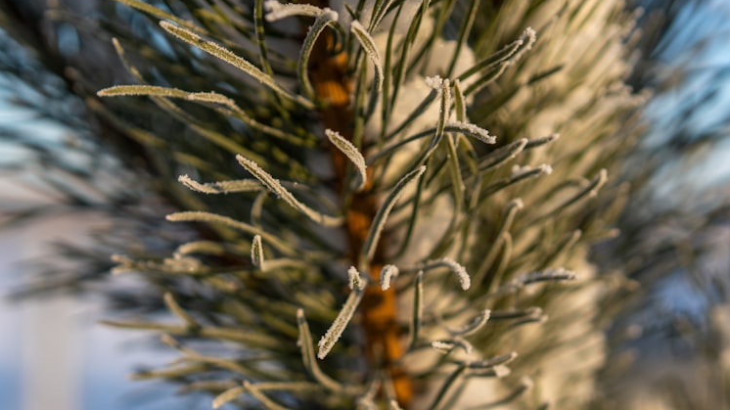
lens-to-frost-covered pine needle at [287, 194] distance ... 13.2 inches
